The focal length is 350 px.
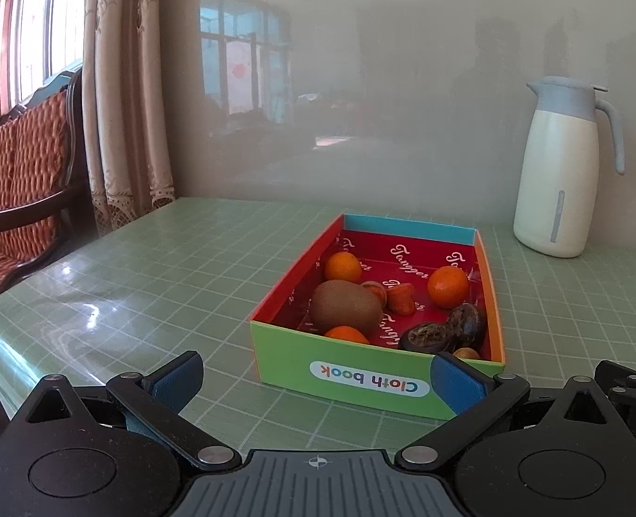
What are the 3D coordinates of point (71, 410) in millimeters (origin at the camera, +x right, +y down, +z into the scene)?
(-60, 36, 63)

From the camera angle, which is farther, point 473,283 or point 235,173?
point 235,173

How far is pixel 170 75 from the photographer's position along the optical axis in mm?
697

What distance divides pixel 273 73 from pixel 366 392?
2.038 ft

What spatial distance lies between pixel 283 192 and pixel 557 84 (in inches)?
21.65

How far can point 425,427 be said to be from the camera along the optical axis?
0.662 feet

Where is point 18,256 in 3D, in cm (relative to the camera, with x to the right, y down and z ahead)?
(-104.0, -2.0, 87.9)

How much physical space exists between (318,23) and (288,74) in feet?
0.39

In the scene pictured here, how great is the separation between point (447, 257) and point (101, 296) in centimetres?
41.9

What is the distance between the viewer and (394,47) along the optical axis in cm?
52.4

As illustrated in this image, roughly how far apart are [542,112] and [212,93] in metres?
0.64

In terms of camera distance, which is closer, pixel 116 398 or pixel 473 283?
pixel 116 398

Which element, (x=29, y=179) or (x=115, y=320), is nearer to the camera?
(x=115, y=320)

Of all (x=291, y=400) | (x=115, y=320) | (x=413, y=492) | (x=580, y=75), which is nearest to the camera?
(x=413, y=492)

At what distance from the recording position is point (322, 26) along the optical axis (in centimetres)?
55.2

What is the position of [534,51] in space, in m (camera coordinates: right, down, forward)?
(0.367, -0.355, 0.429)

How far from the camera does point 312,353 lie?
0.703 ft

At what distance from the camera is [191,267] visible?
1.400ft

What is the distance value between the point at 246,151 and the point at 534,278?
592mm

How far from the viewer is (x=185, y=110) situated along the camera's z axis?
0.72 m

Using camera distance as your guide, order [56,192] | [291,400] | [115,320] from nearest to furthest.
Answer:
1. [291,400]
2. [115,320]
3. [56,192]

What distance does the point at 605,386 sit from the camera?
0.431 ft

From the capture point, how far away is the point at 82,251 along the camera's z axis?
1.570 ft
